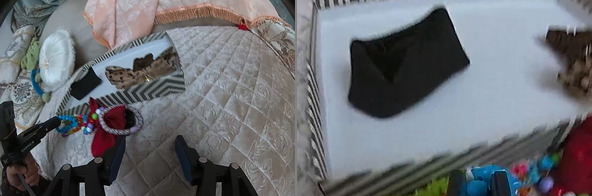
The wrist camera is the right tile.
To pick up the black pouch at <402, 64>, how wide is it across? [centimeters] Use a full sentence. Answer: The black pouch at <402, 64> measures 5.5 cm across.
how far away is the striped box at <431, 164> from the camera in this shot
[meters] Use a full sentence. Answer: The depth of the striped box at <431, 164> is 0.155 m.
